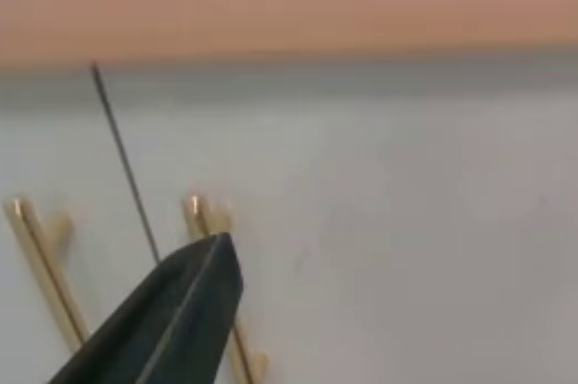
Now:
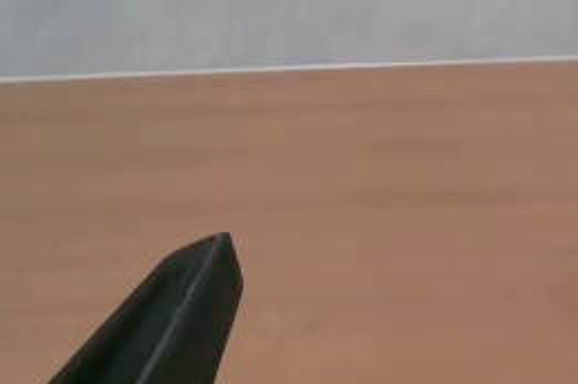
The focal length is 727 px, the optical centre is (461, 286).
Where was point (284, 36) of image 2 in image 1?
out of view
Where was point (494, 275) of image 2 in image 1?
out of view
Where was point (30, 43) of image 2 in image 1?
out of view
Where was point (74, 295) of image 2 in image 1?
out of view
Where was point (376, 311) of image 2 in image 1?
out of view
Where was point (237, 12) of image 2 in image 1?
out of view
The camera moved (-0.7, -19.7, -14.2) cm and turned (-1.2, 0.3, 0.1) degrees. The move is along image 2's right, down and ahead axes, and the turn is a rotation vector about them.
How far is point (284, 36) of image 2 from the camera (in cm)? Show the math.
Match in image 1: out of view, so can't triangulate
Depth ≈ 89.0 cm
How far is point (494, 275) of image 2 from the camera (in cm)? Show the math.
Match in image 1: out of view, so can't triangulate
Depth ≈ 54.4 cm
